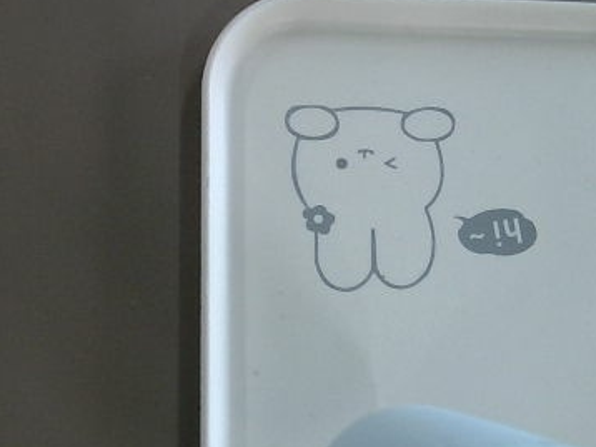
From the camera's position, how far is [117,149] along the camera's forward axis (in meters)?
0.25

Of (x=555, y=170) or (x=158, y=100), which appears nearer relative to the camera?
(x=158, y=100)

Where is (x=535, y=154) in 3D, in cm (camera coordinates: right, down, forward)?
(8.4, -2.5, 27.8)

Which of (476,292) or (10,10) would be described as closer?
(10,10)

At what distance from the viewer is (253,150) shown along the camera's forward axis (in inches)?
10.20

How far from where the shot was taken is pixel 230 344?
252mm

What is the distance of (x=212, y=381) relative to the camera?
24.4 centimetres

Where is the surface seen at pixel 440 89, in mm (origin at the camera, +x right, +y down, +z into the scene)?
(50, -47, 274)

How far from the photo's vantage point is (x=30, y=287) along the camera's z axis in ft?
0.80

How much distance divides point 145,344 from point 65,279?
3.3cm

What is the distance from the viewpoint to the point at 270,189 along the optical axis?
0.26 meters

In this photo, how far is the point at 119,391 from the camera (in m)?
0.25

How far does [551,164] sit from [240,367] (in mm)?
131

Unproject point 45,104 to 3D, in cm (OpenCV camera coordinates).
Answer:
(-8.3, -3.9, 24.9)

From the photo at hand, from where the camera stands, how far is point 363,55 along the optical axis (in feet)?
0.88

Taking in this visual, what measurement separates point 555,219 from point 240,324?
11.7 cm

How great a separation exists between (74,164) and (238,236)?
0.193ft

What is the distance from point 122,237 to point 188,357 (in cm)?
4.4

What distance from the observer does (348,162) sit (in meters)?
0.27

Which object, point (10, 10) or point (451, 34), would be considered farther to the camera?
point (451, 34)

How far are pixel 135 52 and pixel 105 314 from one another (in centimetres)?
8.7
